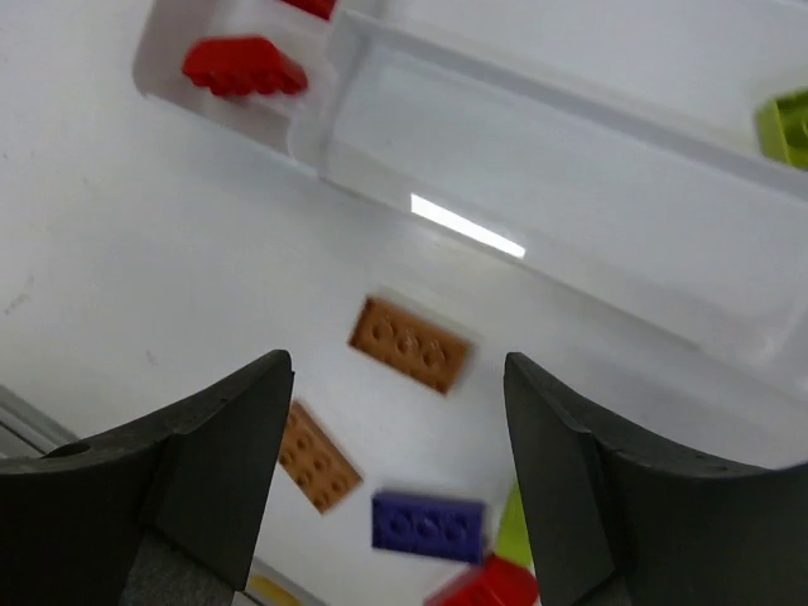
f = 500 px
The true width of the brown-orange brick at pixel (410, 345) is 1.3 inches.
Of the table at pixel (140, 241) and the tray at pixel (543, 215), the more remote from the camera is the table.
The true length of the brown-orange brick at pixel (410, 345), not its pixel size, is 2.6 inches.
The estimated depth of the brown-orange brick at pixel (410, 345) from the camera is 10.8 inches.
